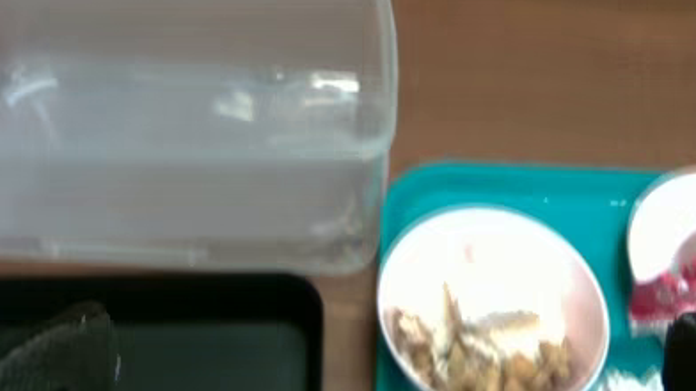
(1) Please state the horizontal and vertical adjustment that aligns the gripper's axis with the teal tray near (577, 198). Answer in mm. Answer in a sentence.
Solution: Go 134 mm right and 155 mm down.
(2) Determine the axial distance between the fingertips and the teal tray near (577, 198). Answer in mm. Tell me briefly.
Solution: Around 282 mm forward.
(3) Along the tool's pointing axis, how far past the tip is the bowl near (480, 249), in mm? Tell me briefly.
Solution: About 211 mm, forward only.
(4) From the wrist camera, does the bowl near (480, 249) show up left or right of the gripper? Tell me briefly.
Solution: Right, no doubt.
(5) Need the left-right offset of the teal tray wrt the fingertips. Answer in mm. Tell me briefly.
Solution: 134 mm right, more or less.
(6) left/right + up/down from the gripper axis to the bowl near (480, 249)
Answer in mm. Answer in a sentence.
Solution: It's 53 mm right and 146 mm down.
